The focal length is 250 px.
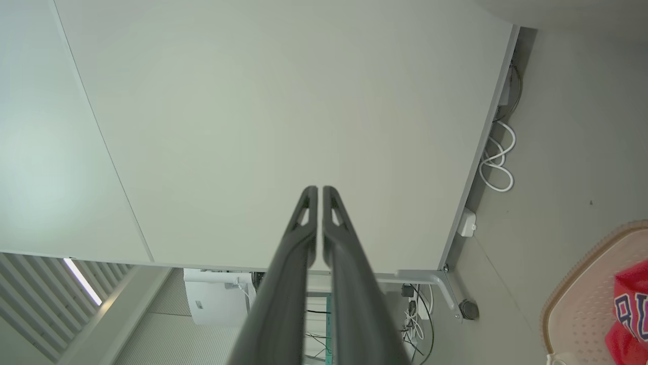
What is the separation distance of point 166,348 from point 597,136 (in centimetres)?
308.6

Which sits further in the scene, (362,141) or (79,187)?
(79,187)

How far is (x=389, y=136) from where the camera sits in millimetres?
732

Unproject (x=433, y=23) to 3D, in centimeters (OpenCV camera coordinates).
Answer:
(27.1, -38.2, 58.8)

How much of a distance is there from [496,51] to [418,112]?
237 mm

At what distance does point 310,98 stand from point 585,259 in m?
0.64

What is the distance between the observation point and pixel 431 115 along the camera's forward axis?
696mm

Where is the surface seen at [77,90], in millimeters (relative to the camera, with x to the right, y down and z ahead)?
(-700, -260, 681)

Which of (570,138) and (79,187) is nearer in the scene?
(570,138)

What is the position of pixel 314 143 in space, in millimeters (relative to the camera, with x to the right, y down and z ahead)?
(-21, -112, 749)

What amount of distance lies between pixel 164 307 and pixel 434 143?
9.729 feet

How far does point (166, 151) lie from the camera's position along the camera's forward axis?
2.537 feet

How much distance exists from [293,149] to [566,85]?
0.69 meters

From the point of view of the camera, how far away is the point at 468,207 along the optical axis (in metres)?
0.92

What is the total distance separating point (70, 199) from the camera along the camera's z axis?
0.88 meters

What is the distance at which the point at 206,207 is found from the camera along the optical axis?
2.877ft

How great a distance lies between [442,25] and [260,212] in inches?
30.07

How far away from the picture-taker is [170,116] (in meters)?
0.72

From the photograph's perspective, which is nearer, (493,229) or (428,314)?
(493,229)

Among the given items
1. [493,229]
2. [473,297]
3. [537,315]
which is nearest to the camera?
[537,315]

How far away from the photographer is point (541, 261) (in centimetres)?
58.6

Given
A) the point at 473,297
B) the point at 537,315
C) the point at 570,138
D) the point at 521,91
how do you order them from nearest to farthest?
the point at 570,138 < the point at 537,315 < the point at 521,91 < the point at 473,297

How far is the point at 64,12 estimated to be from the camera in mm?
580
